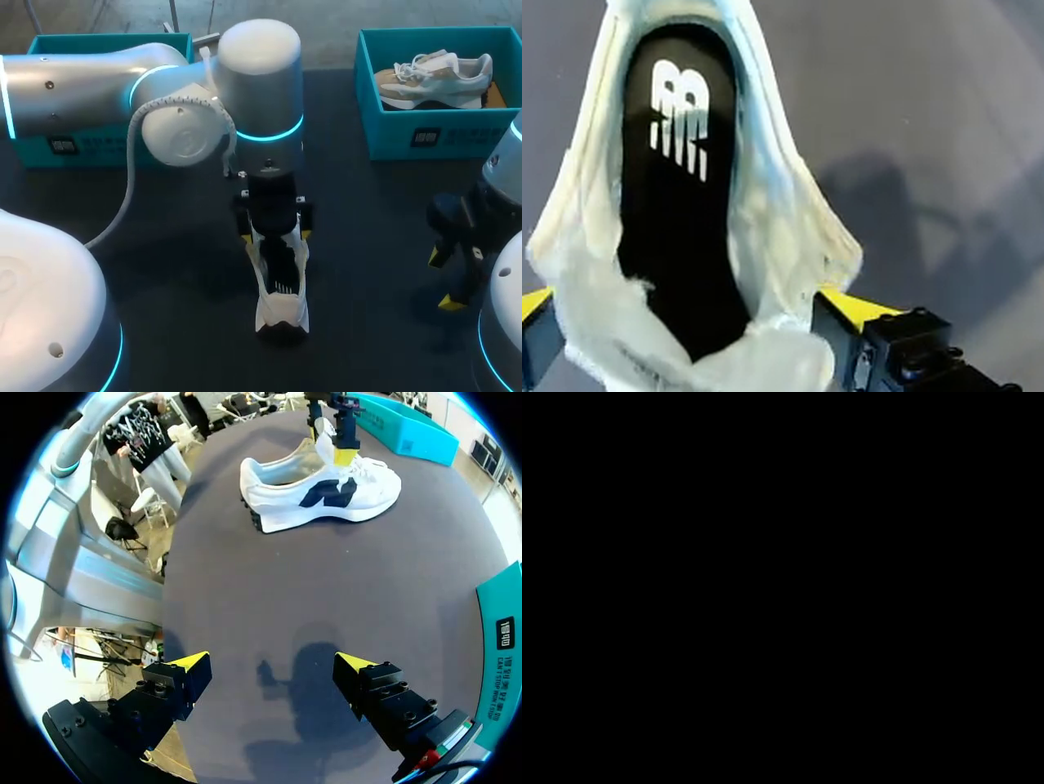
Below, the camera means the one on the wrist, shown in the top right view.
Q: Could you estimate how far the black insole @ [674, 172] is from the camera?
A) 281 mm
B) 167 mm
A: B)
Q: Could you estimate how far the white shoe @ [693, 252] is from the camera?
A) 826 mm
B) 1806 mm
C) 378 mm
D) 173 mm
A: D)
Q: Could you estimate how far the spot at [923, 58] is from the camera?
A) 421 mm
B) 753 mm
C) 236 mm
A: C)
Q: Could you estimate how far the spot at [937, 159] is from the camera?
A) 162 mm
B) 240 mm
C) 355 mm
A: B)
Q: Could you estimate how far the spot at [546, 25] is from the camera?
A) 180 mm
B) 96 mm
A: A)
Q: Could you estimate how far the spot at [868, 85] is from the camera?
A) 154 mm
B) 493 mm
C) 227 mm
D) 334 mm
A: C)
